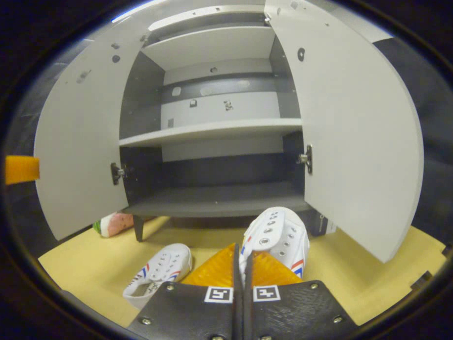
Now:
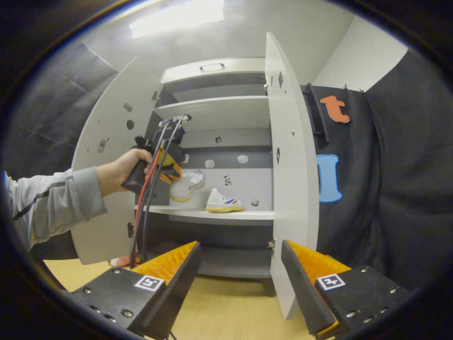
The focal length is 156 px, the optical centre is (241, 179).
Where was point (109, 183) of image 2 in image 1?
moved
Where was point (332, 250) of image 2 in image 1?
hidden
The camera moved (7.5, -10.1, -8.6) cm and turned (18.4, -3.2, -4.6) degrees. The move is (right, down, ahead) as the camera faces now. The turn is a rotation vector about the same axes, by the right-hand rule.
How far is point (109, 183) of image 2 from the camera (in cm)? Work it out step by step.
Match in image 1: it moved, so can't triangulate
Depth ≈ 22.7 cm
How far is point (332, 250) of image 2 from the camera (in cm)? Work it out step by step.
Match in image 1: hidden, so can't triangulate
Depth ≈ 77.4 cm
